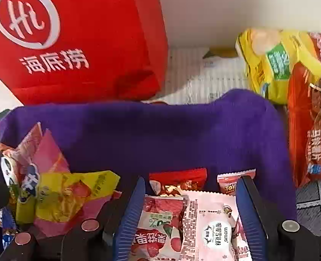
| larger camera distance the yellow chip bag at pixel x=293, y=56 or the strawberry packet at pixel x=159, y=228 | The yellow chip bag |
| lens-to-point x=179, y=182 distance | 21.5 cm |
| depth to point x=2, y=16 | 17.4 cm |
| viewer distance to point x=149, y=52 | 23.0 cm |
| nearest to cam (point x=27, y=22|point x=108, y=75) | Point x=27, y=22 |
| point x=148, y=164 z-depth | 24.5 cm |
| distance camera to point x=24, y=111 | 28.2 cm |
